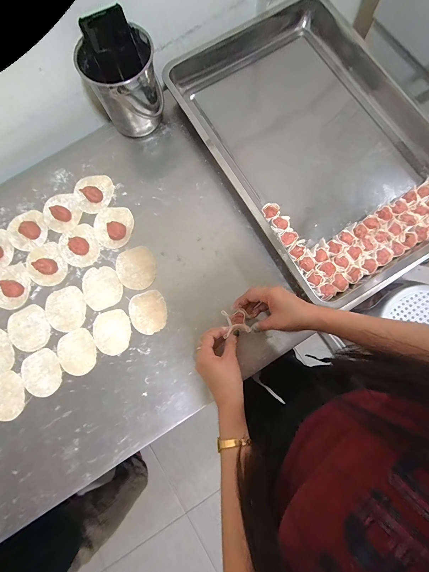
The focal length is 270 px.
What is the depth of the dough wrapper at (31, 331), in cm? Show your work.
Edge pixels: (19, 310), (39, 349)
Real size ≈ 8.3 cm
Size in pixels = √((39 - 19)² + (349 - 310)²) = 44 px
Distance from the camera = focal length × real size / size in pixels = 270 × 8.3 / 44 = 50.9 cm
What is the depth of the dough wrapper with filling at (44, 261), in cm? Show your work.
Edge pixels: (37, 247), (56, 285)
Real size ≈ 8.3 cm
Size in pixels = √((56 - 37)² + (285 - 247)²) = 42 px
Distance from the camera = focal length × real size / size in pixels = 270 × 8.3 / 42 = 53.4 cm
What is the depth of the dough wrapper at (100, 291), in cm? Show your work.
Edge pixels: (102, 266), (102, 311)
Real size ≈ 8.6 cm
Size in pixels = 311 - 266 = 45 px
Distance from the camera = focal length × real size / size in pixels = 270 × 8.6 / 45 = 51.6 cm
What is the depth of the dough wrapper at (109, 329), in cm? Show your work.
Edge pixels: (113, 309), (113, 356)
Real size ≈ 8.7 cm
Size in pixels = 356 - 309 = 47 px
Distance from the camera = focal length × real size / size in pixels = 270 × 8.7 / 47 = 50.0 cm
